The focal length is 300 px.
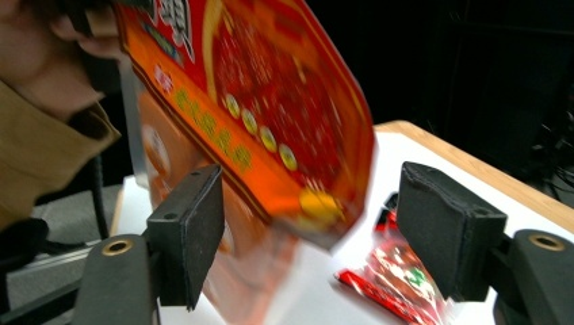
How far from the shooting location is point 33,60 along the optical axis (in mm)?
212

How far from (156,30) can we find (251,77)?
6.3 centimetres

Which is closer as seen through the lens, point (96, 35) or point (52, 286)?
point (96, 35)

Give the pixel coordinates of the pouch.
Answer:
(271,115)

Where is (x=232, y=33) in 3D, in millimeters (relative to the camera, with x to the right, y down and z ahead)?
(-22, -53, 120)

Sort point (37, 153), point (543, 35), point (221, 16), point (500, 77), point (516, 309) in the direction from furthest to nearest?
point (500, 77)
point (543, 35)
point (37, 153)
point (221, 16)
point (516, 309)

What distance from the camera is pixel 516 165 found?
1.392 m

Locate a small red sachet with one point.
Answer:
(400,278)

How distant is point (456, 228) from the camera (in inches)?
2.80

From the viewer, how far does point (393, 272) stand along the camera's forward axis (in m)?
0.281

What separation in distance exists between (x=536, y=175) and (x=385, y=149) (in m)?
1.393

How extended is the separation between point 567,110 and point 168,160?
1860mm

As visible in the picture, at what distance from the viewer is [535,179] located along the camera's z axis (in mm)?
1428

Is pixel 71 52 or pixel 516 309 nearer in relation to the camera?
pixel 516 309

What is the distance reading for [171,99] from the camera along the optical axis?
0.156m

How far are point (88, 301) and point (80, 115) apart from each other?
28.6cm

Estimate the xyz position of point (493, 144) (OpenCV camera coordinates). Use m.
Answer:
(0.997, -0.088, 1.408)

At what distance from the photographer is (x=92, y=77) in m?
0.237

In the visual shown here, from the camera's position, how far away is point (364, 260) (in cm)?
31.9
